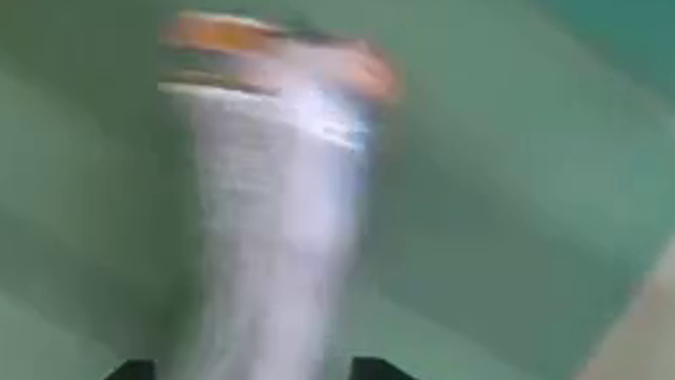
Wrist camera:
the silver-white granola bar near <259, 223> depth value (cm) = 15
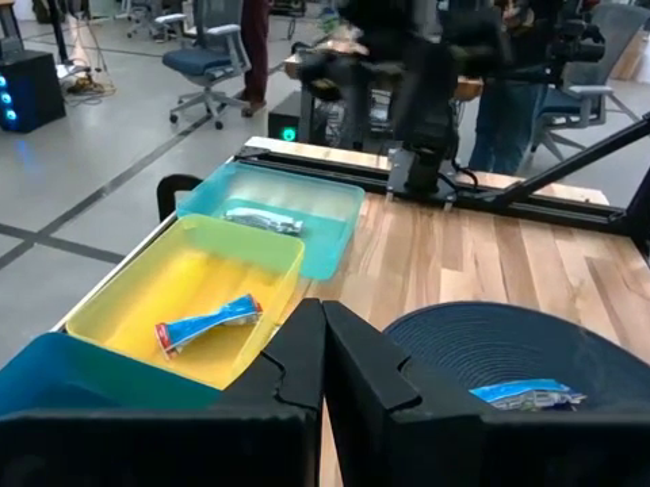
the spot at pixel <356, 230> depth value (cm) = 75
